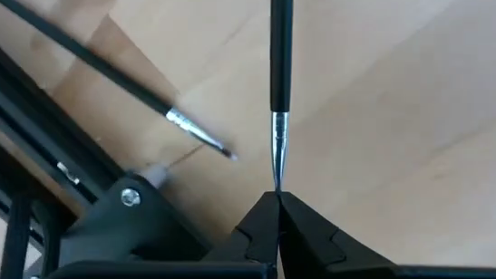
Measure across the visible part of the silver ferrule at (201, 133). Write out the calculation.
True span ≈ 3.2 cm
Edges: (168, 111), (223, 148)
Span in pixels = √((223 - 168)² + (148 - 111)²) = 66 px
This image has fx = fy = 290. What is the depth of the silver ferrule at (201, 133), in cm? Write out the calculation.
Distance from the camera = focal length × true span / span in pixels = 290 × 3.2 / 66 = 14.1 cm
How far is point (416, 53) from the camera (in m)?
0.113
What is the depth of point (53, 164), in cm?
15.0
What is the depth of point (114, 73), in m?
0.141
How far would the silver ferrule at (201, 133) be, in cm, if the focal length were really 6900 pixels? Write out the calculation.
Distance from the camera = focal length × true span / span in pixels = 6900 × 3.2 / 66 = 334.5 cm
